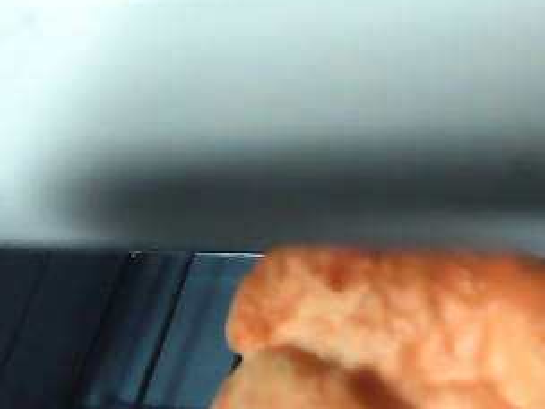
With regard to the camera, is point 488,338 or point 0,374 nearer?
point 488,338

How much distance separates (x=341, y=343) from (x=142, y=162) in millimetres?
39

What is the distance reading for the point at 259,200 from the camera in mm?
66

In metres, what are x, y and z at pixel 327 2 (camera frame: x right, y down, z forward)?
(0.004, -0.013, 0.054)

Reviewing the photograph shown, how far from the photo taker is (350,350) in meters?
0.09

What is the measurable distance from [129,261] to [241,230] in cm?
23.4

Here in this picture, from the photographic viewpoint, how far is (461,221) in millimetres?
62

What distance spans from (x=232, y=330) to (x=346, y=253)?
18mm

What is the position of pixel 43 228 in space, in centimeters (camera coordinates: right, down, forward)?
(-2.0, 0.2, 7.5)

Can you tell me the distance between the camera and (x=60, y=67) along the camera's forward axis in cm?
6.4

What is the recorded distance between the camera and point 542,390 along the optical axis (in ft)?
0.29

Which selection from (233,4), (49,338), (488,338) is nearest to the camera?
(233,4)

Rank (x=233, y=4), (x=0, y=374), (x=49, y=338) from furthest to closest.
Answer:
(x=49, y=338) > (x=0, y=374) > (x=233, y=4)

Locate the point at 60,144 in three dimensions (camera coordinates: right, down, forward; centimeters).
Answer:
(-1.7, -0.5, 6.8)

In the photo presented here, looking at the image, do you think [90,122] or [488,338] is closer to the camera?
[90,122]

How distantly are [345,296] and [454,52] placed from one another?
48 mm

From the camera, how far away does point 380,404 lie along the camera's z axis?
0.09 m

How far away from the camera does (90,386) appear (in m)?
0.27

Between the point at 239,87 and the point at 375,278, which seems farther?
the point at 375,278

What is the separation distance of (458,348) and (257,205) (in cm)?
3.8

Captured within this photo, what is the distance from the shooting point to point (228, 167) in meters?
0.06

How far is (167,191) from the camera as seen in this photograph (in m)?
0.07

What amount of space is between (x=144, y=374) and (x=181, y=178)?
0.21 metres
